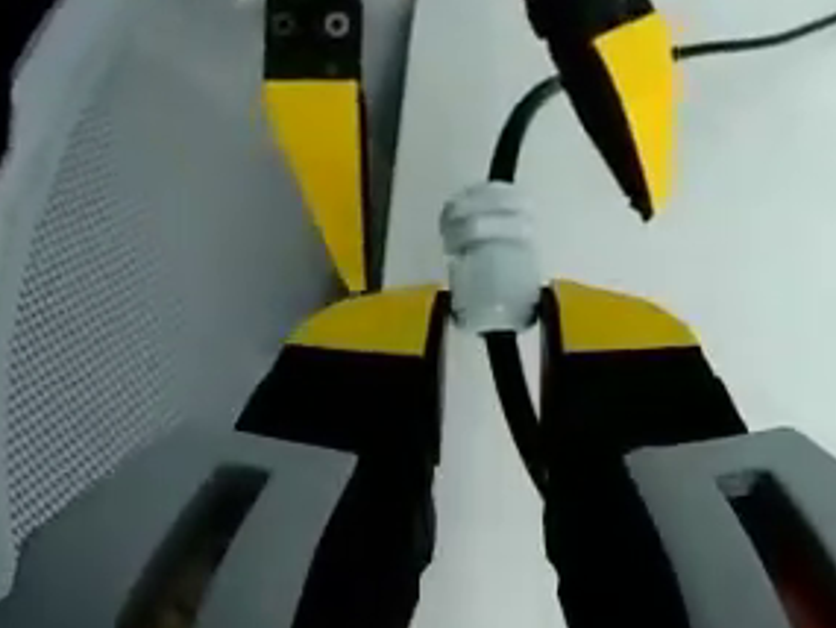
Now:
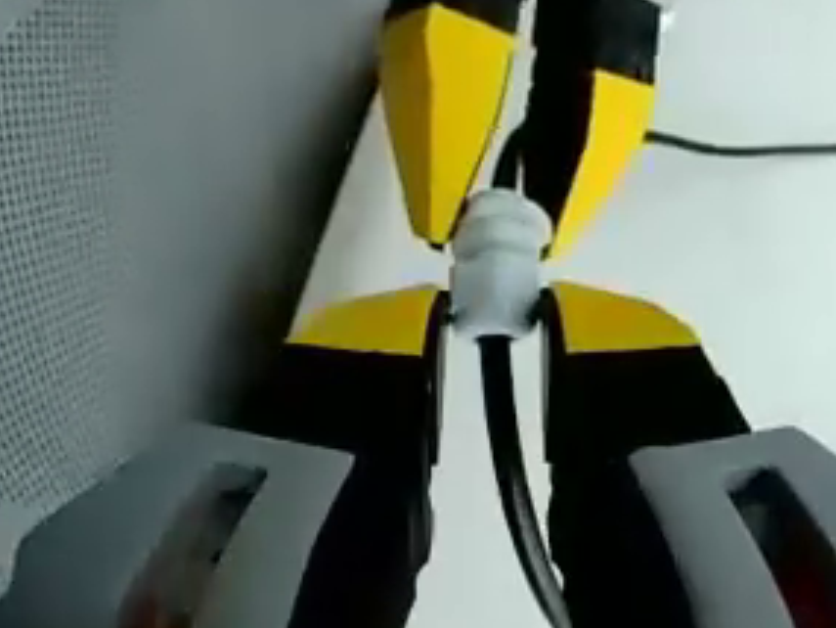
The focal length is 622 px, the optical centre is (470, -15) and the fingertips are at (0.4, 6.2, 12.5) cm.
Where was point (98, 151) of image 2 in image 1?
[166, 242]
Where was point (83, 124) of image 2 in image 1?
[144, 229]
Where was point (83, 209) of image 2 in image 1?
[167, 299]
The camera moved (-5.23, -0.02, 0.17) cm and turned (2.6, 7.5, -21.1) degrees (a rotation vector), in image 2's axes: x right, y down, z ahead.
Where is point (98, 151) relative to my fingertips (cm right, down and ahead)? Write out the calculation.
Match in image 1: (166, 242)
Lens distortion: too large to triangulate
Estimated depth ≈ 20.0 cm
Right of the camera ≈ -14.2 cm
Down from the camera ≈ 6.3 cm
From the fingertips = (right, down, depth) − fingertips = (-14.2, 6.3, 20.0) − (0.4, 6.2, 12.5) = (-14.6, 0.1, 7.5) cm
Between the fingers? no
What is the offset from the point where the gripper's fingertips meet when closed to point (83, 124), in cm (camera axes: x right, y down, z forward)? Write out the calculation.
Match in image 1: (144, 229)
Lens distortion: too large to triangulate
Estimated depth ≈ 19.6 cm
Right of the camera ≈ -14.5 cm
Down from the camera ≈ 5.2 cm
From the fingertips = (right, down, depth) − fingertips = (-14.5, 5.2, 19.6) − (0.4, 6.2, 12.5) = (-14.9, -1.0, 7.1) cm
Between the fingers? no
